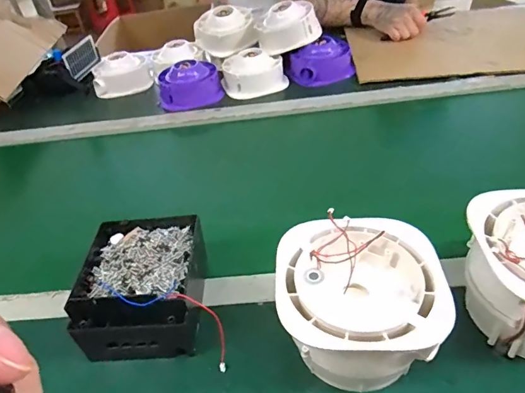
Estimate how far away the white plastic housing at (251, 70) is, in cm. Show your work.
Edges: (221, 80), (289, 80)
True size ≈ 14.7 cm
Size in pixels = 289 - 221 = 68 px
Focal length ≈ 410 px
Depth = focal length × true size / size in pixels = 410 × 14.7 / 68 = 88.6 cm
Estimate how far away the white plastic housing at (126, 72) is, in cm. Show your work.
Edges: (92, 72), (152, 72)
True size ≈ 14.2 cm
Size in pixels = 152 - 92 = 60 px
Depth = focal length × true size / size in pixels = 410 × 14.2 / 60 = 97.0 cm
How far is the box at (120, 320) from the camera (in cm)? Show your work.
Edges: (135, 219), (135, 359)
True size ≈ 15.5 cm
Size in pixels = 359 - 219 = 140 px
Depth = focal length × true size / size in pixels = 410 × 15.5 / 140 = 45.4 cm
